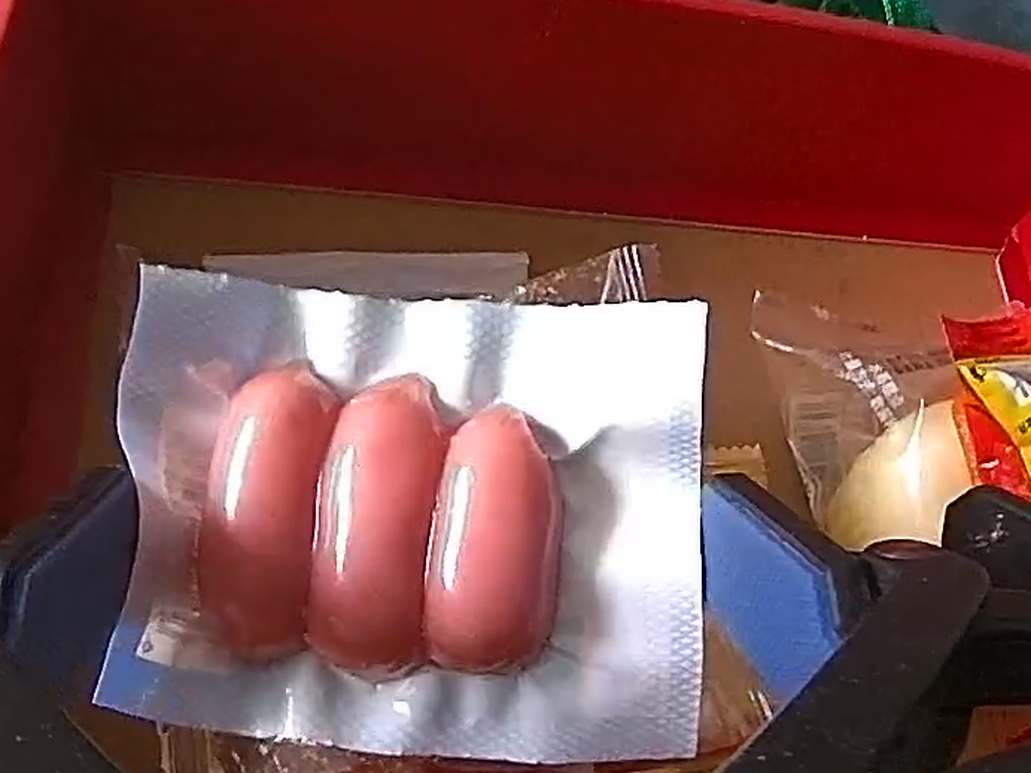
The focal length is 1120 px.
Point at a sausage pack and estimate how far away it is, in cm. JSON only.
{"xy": [386, 529], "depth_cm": 14.0}
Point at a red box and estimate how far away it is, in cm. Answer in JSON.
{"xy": [550, 82], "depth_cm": 24.4}
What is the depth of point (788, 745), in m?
0.068
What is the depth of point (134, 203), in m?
0.256
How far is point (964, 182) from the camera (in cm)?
27.6
